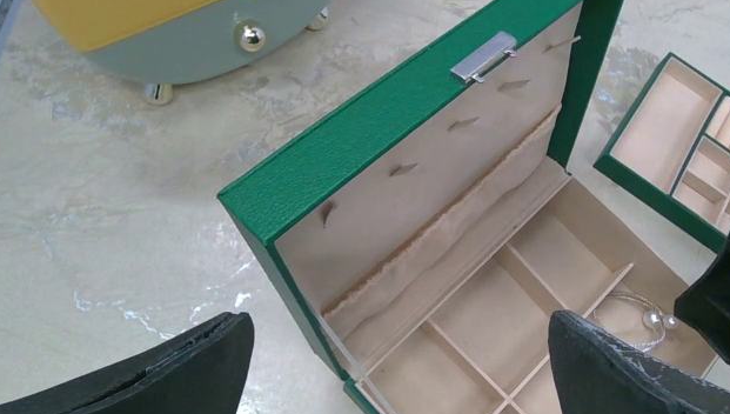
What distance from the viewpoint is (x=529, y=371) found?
0.362 metres

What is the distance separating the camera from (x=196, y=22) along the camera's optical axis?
14.73 inches

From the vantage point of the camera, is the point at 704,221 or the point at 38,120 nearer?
the point at 704,221

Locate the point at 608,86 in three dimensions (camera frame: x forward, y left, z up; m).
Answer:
(0.486, -0.244, 0.121)

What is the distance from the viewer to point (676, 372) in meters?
0.088

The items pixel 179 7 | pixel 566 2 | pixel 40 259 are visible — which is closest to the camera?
pixel 566 2

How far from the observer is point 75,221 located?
0.400 meters

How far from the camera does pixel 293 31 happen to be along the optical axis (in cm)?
44.6

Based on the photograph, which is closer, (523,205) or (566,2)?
(566,2)

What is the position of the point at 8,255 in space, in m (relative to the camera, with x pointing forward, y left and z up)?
(0.388, 0.252, -0.036)

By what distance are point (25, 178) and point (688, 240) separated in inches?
21.58

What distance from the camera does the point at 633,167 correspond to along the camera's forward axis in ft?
1.467

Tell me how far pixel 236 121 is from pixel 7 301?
8.16 inches

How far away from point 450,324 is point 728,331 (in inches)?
7.26

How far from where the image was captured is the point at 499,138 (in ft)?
0.988

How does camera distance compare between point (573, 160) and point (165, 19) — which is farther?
point (573, 160)

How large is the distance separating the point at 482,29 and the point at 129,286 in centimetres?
30.8

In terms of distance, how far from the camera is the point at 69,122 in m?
0.433

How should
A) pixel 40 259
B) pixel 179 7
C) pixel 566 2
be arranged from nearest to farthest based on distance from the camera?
pixel 566 2
pixel 179 7
pixel 40 259

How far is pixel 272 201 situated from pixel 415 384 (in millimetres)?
236

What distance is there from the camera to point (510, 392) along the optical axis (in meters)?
0.355

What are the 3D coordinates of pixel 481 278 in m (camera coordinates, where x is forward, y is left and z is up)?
(0.391, -0.093, -0.056)

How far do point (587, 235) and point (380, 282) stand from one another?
199mm
